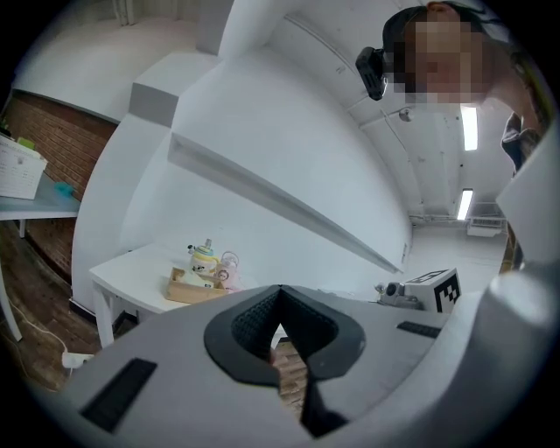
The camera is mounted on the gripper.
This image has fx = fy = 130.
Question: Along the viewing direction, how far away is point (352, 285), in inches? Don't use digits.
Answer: Sixty-seven inches.

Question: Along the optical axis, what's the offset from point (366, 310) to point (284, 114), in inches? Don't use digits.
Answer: Thirty-four inches.

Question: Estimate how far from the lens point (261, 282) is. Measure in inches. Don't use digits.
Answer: Forty-two inches.

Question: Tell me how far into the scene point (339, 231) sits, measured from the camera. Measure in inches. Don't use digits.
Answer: Fifty-seven inches.

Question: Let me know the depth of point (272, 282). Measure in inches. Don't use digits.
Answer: Forty-four inches.

